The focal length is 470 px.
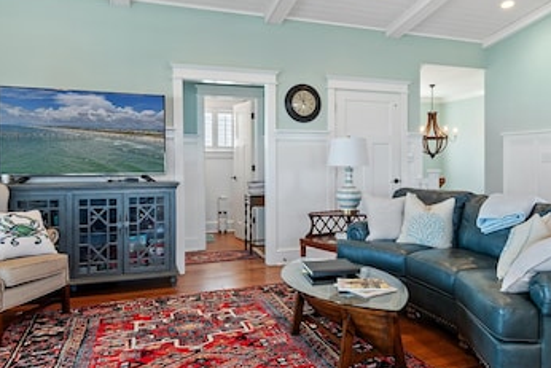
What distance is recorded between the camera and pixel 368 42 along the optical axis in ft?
18.5

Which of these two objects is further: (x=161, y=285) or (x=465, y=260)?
(x=161, y=285)

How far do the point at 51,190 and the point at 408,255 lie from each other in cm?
305

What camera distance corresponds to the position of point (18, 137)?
4418 millimetres

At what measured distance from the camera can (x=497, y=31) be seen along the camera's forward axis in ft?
18.7

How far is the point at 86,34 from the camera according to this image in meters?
4.78

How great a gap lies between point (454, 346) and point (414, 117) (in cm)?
361

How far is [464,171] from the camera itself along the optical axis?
32.9ft

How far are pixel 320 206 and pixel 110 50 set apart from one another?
282 centimetres

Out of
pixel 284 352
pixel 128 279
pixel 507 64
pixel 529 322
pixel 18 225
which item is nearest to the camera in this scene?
pixel 529 322

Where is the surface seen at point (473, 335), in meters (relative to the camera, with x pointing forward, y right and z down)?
(2.41, 1.07, 0.81)

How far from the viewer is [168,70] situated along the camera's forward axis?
500cm

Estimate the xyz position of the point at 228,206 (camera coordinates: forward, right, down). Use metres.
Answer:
(7.90, -0.74, 0.36)

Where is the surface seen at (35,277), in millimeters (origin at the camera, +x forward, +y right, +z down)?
(3440, -1631, 642)

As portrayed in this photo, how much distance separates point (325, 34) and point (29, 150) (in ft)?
10.9

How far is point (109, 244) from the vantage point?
4.41m

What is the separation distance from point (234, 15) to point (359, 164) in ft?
7.10

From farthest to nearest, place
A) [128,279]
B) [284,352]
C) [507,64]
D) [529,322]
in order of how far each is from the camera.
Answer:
[507,64], [128,279], [284,352], [529,322]

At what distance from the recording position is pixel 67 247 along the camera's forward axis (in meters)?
4.29

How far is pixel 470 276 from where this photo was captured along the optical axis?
8.45ft

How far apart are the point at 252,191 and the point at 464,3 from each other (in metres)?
3.53

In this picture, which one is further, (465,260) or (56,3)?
(56,3)

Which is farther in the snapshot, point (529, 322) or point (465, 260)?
point (465, 260)
